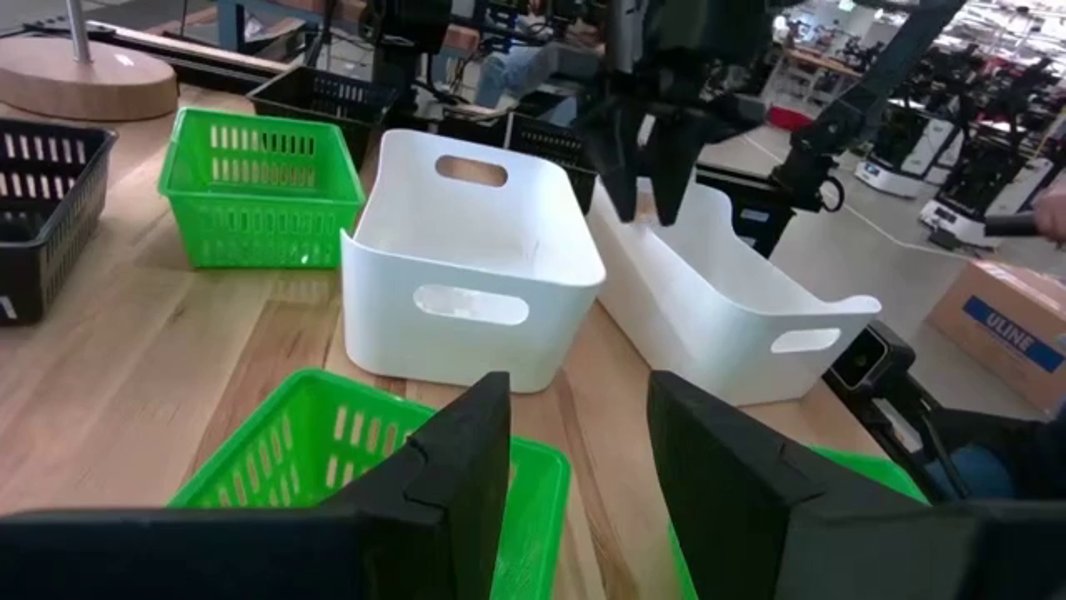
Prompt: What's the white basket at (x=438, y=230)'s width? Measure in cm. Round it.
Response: 13 cm

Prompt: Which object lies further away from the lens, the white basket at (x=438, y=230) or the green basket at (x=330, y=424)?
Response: the white basket

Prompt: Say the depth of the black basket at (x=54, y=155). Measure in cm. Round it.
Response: 33 cm

